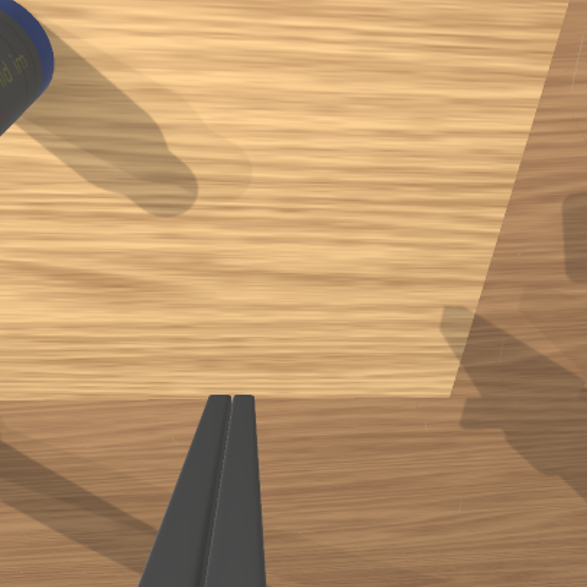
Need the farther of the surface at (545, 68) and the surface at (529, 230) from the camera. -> The surface at (529, 230), it's more distant.
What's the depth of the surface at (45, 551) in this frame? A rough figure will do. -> Depth: 448 millimeters.
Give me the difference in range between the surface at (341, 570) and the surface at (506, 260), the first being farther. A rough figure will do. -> Approximately 197 millimeters.
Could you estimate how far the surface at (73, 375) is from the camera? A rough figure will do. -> Estimated at 329 millimeters.
